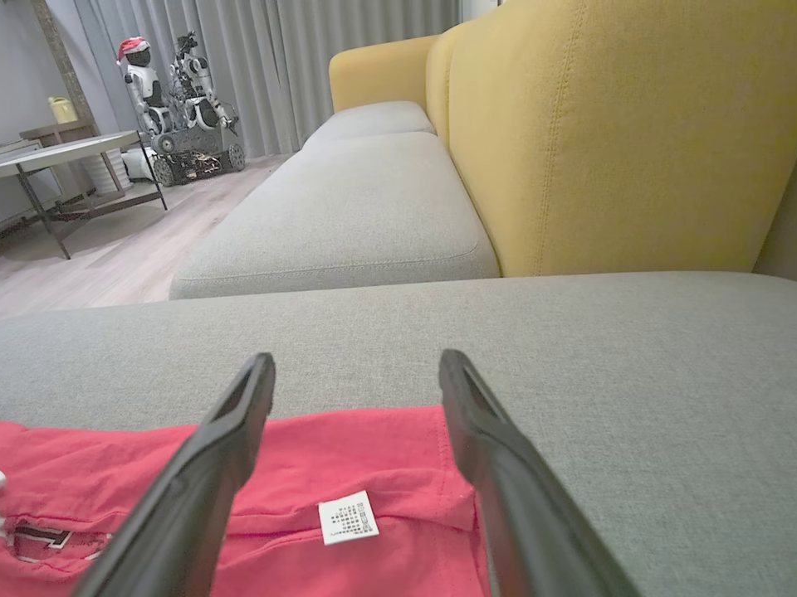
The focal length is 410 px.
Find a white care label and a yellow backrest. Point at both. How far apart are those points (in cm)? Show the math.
White care label: at (348, 521), depth ≈ 20.5 cm
Yellow backrest: at (633, 102), depth ≈ 42.8 cm
Offset across the image ≈ 45.9 cm
Depth offset = 42.8 - 20.5 = 22.3 cm
Distance = √(offset across the image² + depth offset²) = √(45.9² + 22.3²) = 51.0 cm
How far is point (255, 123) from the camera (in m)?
3.592
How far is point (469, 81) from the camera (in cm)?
90.5
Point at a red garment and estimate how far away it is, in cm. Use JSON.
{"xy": [334, 454], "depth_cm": 25.0}
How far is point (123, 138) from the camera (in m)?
2.094
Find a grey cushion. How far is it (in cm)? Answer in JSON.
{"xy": [359, 218], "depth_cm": 71.3}
